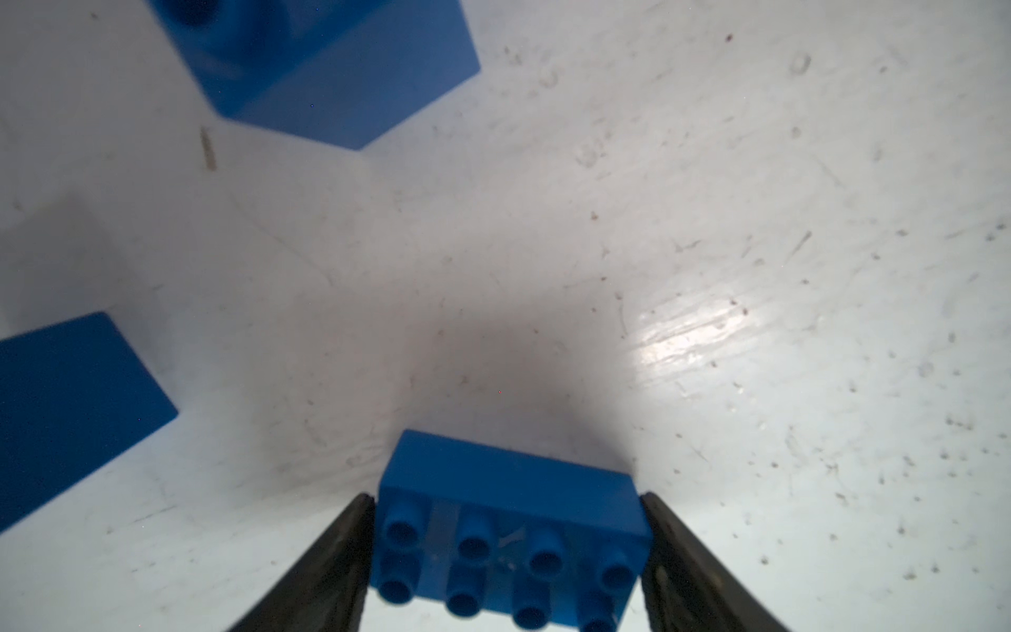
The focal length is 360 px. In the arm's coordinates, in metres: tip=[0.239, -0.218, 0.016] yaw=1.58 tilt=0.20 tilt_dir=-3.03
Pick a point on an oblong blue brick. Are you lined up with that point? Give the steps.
Oblong blue brick: pixel (509, 527)
Spot straight below the gripper: (503, 509)
Offset right in the picture ~ 0.001 m
Offset up in the picture ~ 0.007 m, after correcting for the viewing angle (in raw pixels, the point is below the landing spot)
Picture right, in the arm's axes = (cos(yaw), sin(yaw)) = (cos(1.58), sin(1.58)) = (-0.009, 1.000)
Picture up, in the arm's axes = (-sin(yaw), cos(yaw)) = (-1.000, -0.009)
Move = offset right * picture right + offset up * picture up = 0.001 * (-0.009, 1.000) + 0.007 * (-1.000, -0.009) = (-0.007, 0.001) m
Target = tip + move = (0.239, -0.218) + (-0.007, 0.001) = (0.232, -0.217) m
Length of the move = sqrt((-0.007)**2 + 0.001**2) = 0.007 m
Lined up (within 0.02 m)? 0.007 < 0.02, so yes
